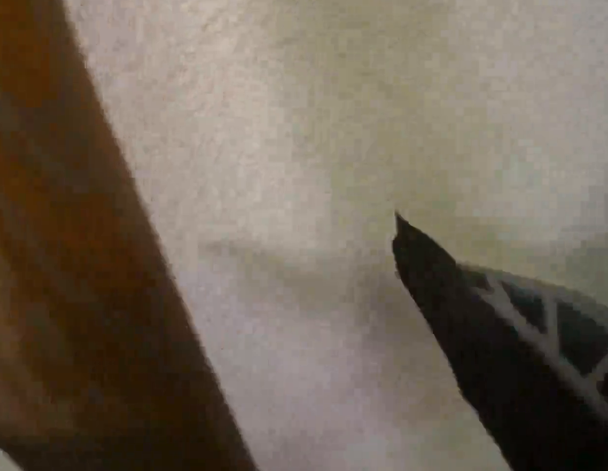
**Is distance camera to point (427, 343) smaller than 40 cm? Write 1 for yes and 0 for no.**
1

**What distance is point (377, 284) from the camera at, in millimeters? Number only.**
177

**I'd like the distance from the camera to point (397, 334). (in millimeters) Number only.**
198

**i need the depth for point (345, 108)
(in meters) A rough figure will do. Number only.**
0.13

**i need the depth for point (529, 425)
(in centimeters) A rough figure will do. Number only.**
8

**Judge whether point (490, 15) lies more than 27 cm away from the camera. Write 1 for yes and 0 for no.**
0

